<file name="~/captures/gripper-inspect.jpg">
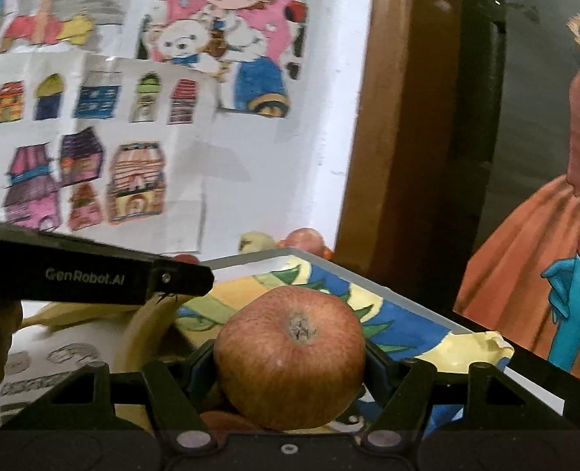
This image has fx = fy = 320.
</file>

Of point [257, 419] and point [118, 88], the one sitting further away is point [118, 88].
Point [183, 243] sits 46 cm from the camera.
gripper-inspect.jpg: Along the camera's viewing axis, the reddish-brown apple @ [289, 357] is 10 cm out.
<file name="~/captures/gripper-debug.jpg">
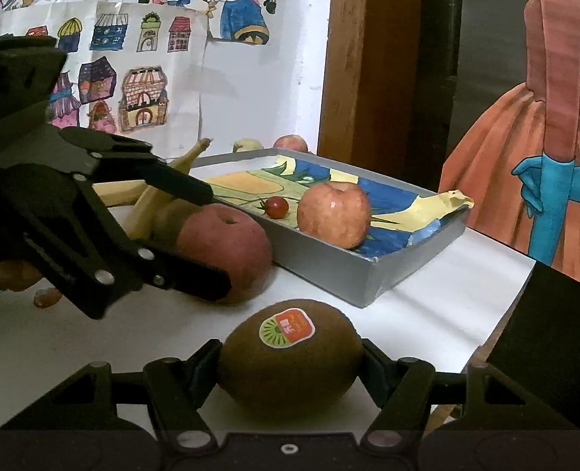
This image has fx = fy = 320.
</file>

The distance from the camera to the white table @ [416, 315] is 22 cm.
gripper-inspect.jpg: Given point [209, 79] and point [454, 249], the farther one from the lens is point [454, 249].
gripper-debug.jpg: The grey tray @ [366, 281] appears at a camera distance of 21 cm.
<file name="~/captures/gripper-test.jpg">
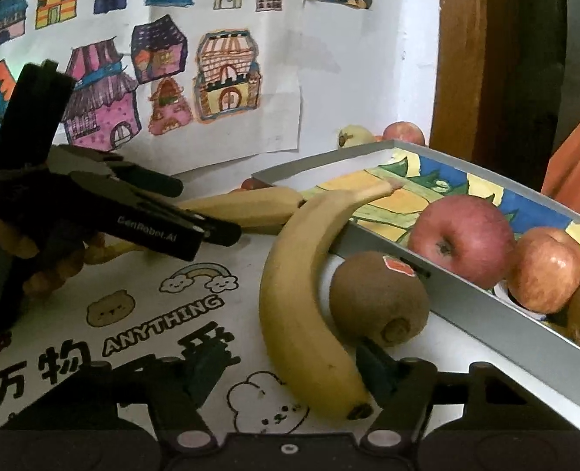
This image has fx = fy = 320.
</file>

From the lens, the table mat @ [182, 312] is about 20 cm away.
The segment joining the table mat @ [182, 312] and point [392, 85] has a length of 48 cm.
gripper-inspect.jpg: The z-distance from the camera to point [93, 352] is 26 cm.
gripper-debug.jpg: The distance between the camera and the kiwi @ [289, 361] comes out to 10 cm.
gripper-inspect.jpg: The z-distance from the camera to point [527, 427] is 5 cm.
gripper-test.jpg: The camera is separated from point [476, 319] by 17 cm.
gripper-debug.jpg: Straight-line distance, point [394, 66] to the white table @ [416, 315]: 56 cm.
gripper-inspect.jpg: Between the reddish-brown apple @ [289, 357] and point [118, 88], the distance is 38 cm.
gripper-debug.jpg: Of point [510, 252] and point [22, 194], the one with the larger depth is point [510, 252].
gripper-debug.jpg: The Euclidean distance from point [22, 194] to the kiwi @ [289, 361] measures 13 cm.
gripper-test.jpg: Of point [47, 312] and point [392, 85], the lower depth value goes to point [47, 312].
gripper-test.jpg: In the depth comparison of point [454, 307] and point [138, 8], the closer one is point [454, 307].
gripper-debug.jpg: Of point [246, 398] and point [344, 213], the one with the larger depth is point [344, 213].
